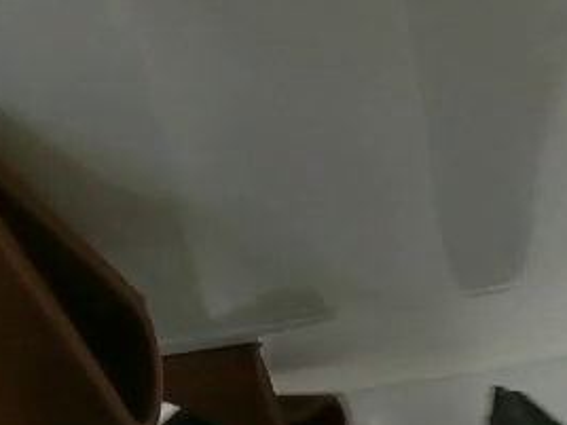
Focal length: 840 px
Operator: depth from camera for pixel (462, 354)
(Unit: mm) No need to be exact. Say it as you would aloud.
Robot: One hundred fifty-one millimetres
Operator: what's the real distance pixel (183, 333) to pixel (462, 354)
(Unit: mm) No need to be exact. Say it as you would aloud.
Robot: Sixty-one millimetres
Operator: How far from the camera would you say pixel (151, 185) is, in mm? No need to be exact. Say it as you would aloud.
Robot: Seventy-seven millimetres
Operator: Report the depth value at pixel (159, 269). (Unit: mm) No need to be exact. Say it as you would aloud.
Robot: Ninety-three millimetres
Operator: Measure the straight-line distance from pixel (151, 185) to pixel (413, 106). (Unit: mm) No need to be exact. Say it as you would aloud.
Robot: Twenty-four millimetres
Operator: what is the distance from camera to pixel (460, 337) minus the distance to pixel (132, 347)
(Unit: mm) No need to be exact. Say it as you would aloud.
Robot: Fifty-five millimetres
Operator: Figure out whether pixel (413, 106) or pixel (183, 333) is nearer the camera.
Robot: Pixel (413, 106)
